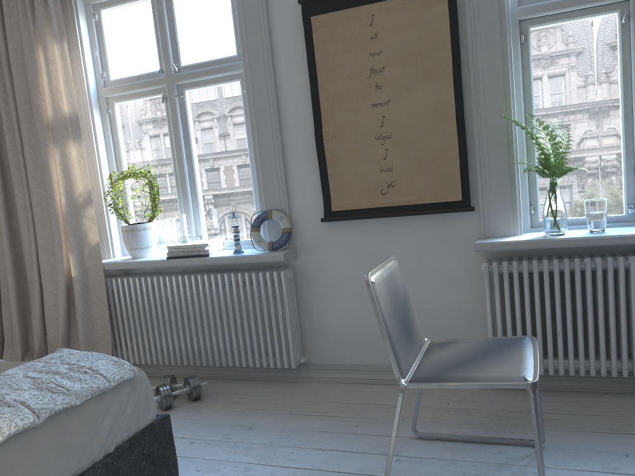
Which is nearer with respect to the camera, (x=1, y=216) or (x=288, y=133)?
(x=288, y=133)

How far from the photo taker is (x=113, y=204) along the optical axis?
11.7 ft

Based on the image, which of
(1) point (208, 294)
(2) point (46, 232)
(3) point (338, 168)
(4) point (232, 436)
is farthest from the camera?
(2) point (46, 232)

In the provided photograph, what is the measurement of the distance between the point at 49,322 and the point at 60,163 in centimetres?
98

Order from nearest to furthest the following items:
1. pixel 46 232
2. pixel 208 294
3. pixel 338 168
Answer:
pixel 338 168 < pixel 208 294 < pixel 46 232

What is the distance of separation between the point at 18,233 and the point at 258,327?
1676 millimetres

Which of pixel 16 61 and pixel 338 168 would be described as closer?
pixel 338 168

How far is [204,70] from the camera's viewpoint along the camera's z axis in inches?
128

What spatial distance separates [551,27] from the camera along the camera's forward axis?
2.65 meters

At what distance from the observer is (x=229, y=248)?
132 inches

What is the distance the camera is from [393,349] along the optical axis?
6.05 feet

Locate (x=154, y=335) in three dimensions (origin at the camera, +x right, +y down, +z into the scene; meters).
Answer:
(-0.99, 0.59, 3.40)

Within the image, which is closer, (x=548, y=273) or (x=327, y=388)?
(x=548, y=273)

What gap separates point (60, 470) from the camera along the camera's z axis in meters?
1.56

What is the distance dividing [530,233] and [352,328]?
1.04 meters

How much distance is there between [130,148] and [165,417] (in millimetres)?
2024

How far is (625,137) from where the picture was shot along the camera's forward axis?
8.48 ft

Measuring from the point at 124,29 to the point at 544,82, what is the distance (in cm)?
243

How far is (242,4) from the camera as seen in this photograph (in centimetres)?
301

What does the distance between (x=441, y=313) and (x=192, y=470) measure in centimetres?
141

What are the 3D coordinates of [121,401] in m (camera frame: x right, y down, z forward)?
(-0.65, 0.54, 1.86)

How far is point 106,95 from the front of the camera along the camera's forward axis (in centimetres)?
350

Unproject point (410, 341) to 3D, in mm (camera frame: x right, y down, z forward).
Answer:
(334, 372, 2025)
